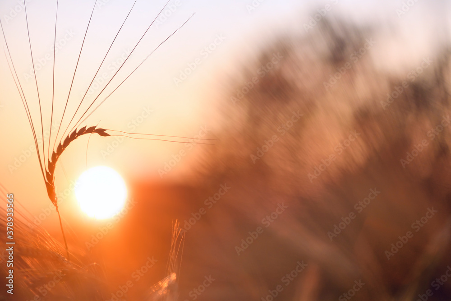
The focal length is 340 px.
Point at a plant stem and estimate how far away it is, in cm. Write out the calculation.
Pixel: (63, 233)
Opposite edges: (57, 204), (69, 261)
Size in pixels = sqrt((69 - 57)^2 + (261 - 204)^2) = 58 px
Real size ≈ 4.6 cm
Distance from the camera = focal length * real size / size in pixels = 340 * 4.6 / 58 = 27.0 cm
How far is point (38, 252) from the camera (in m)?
0.28
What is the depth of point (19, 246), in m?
0.28
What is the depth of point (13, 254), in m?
0.28
